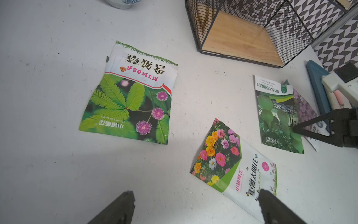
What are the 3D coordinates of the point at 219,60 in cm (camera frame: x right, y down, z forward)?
(10.0, -11.5, 31.3)

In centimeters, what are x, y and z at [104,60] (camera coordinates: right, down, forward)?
(-11.4, -7.4, 21.2)

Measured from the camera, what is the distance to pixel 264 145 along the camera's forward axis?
0.810 feet

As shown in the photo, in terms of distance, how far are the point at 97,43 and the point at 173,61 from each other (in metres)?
0.126

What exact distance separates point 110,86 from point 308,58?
0.762 meters

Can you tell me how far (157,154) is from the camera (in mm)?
180

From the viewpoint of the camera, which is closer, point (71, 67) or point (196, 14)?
point (71, 67)

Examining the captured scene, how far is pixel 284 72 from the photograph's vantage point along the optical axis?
16.03 inches

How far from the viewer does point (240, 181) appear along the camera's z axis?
20.1cm

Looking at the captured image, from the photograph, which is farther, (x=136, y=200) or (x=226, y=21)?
(x=226, y=21)

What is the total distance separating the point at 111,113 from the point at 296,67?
2.026ft

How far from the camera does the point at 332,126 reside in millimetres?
235

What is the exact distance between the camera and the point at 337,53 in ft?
1.855

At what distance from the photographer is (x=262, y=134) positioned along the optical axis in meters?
0.258

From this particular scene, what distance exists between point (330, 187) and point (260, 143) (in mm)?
200

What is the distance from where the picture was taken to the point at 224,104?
0.258 m

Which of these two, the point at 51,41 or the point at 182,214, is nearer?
the point at 182,214

